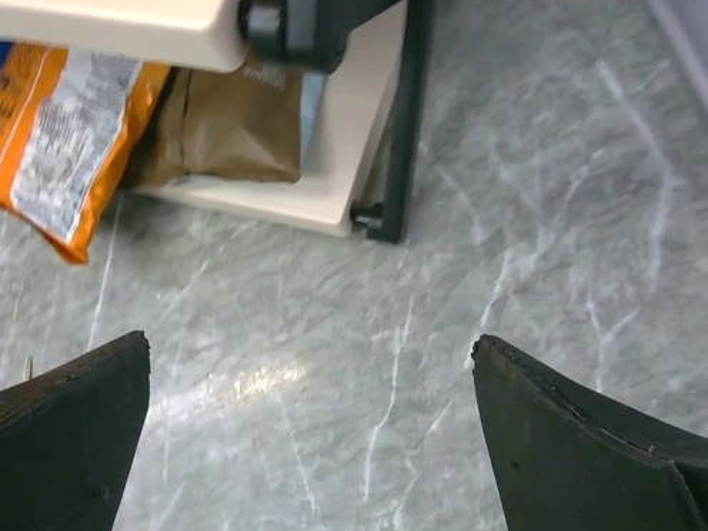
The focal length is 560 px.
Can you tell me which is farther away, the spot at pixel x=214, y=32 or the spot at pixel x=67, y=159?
the spot at pixel x=67, y=159
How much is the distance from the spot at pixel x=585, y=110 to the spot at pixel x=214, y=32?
11.5 inches
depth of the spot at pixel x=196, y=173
14.5 inches
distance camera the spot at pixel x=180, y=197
15.7 inches
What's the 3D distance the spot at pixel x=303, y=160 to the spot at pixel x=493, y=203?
5.1 inches
